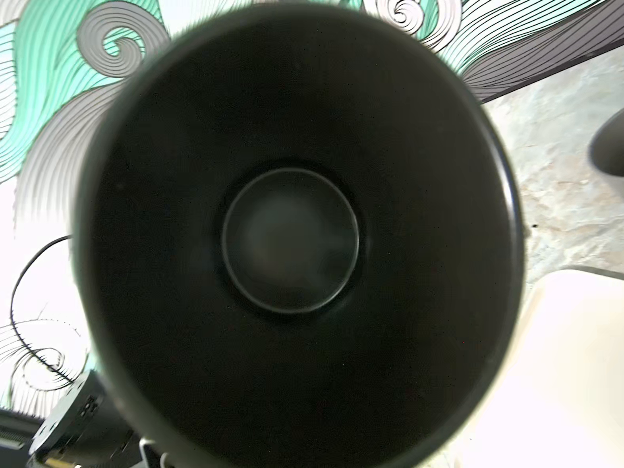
The surface at <601, 215> is how far from the surface at <598, 351>?
Options: 147 millimetres | 79 millimetres
147 millimetres
Work out how far the surface at <601, 215> is from the camera's viewpoint.
Options: 585 millimetres | 309 millimetres
309 millimetres
need distance the surface at <600, 405> to the surface at <568, 430>
Options: 16 millimetres | 76 millimetres | 35 millimetres
35 millimetres
Does the surface at <568, 430> fall at a range of less than 400 millimetres from the camera?
Options: No | Yes
Yes
Guess how far the surface at <600, 405> is from the lens.
Options: 244 millimetres | 772 millimetres | 435 millimetres
244 millimetres
Check if the surface at <598, 351> is closer to camera than the surface at <338, 373>.
Options: Yes | No
No
Which of the surface at <616, 215> and the surface at <566, 44> is the camera farther from?
Options: the surface at <616, 215> | the surface at <566, 44>
the surface at <566, 44>
how far is it the surface at <616, 215> to the surface at <338, 373>
Options: 713 millimetres | 393 millimetres
393 millimetres
